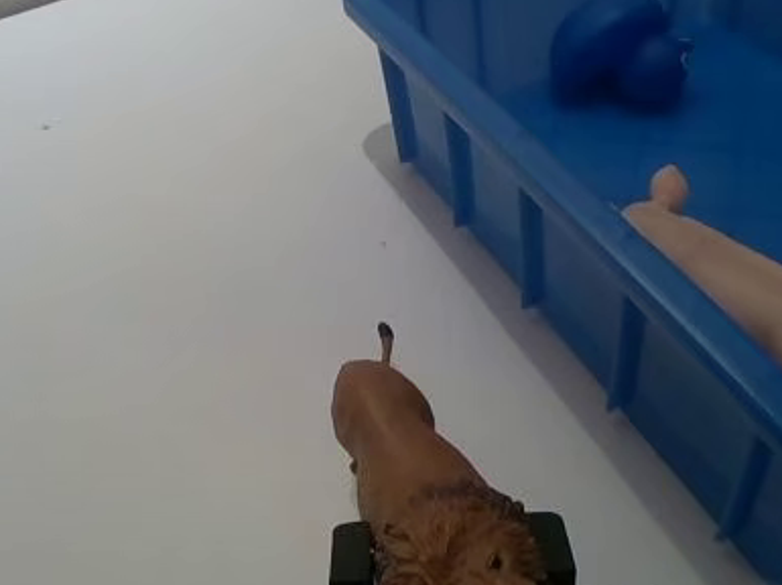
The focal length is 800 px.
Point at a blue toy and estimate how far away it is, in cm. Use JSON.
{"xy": [618, 45], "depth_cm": 29.6}
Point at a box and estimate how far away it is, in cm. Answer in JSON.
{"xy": [567, 273], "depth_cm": 21.7}
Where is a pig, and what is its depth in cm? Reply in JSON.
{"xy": [768, 303], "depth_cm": 17.8}
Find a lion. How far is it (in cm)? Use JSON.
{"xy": [433, 504], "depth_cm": 15.9}
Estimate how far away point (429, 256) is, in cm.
27.1
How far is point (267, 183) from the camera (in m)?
0.309
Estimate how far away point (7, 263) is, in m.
0.294
